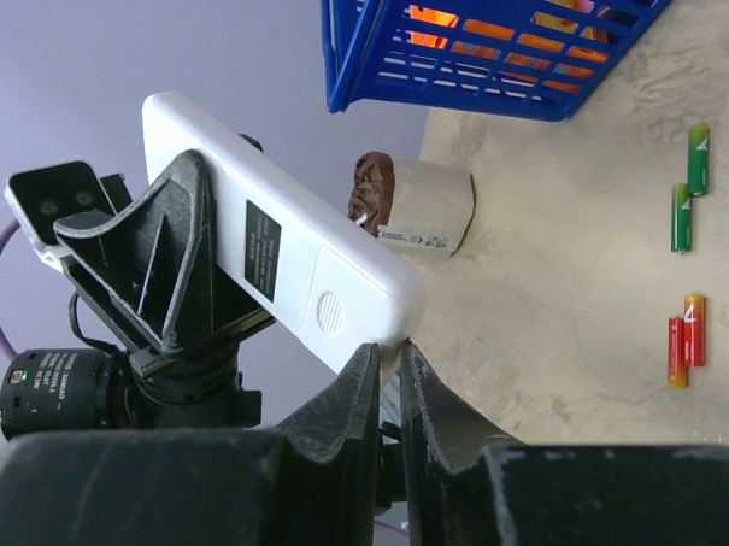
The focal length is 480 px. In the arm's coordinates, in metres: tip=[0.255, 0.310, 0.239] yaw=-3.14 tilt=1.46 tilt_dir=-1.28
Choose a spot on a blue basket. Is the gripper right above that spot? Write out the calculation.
Blue basket: pixel (501, 59)
Where the gripper would land: (390, 353)
Gap right in the picture ≈ -0.068 m, after correcting for the viewing angle (in raw pixels, the point is right of the landing spot)
Gap up in the picture ≈ 0.245 m
Picture right, in the arm's axes = (cos(yaw), sin(yaw)) = (cos(-3.14), sin(-3.14)) = (-1.000, -0.002)
Picture up, in the arm's axes = (-sin(yaw), cos(yaw)) = (0.002, -1.000)
Move = gap right × picture right + gap up × picture up = -0.068 × (-1.000, -0.002) + 0.245 × (0.002, -1.000) = (0.068, -0.245) m
New position = tip + move = (0.255, 0.310) + (0.068, -0.245) = (0.323, 0.065) m
Length of the move = √(0.068² + (-0.245)²) = 0.254 m
Lined up (within 0.02 m)? 0.254 ≥ 0.02, so no
